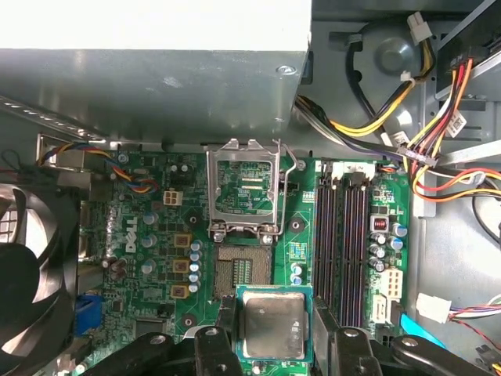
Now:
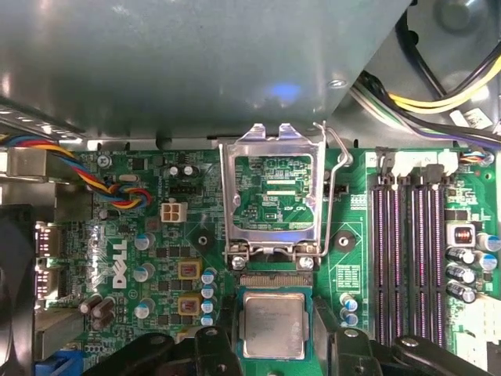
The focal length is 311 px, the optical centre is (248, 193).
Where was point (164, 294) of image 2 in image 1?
[163, 258]
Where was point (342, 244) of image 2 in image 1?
[294, 227]
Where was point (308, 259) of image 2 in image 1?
[269, 237]
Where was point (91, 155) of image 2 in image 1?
[114, 153]
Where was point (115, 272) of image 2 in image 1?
[128, 240]
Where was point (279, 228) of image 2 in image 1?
[249, 213]
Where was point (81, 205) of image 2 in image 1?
[104, 190]
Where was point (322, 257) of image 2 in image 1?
[279, 235]
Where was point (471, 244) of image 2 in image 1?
[385, 231]
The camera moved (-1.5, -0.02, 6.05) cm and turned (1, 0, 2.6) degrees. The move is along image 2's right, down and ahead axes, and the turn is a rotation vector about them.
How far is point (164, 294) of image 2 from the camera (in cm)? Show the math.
Same point in image 1: (163, 258)
Lens distortion: small
Corrected for the turn = (163, 258) rotated by (-1, 0, -2.6) degrees = (166, 267)
Shift in y = 267 - 294 = -27 px
Pixels from centre = 267 - 193 = 74 px
Depth = (focal length * move down - pixels from centre * move ahead) / shift = (311 * (-0.02) - 74 * 6.05) / (-27) = (-6.22 - 447.7) / (-27) = -453.92 / (-27) = 16.8 cm
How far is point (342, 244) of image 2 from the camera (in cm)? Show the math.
Same point in image 1: (294, 227)
Lens distortion: small
Corrected for the turn = (294, 227) rotated by (-1, 0, -2.6) degrees = (296, 230)
Shift in x = 296 - 342 = -46 px
Pixels from centre = 296 - 248 = 48 px
Depth = (focal length * move right - pixels from centre * move ahead) / shift = (311 * (-1.5) - 48 * 6.05) / (-46) = (-466.5 - 290.4) / (-46) = -756.9 / (-46) = 16.5 cm
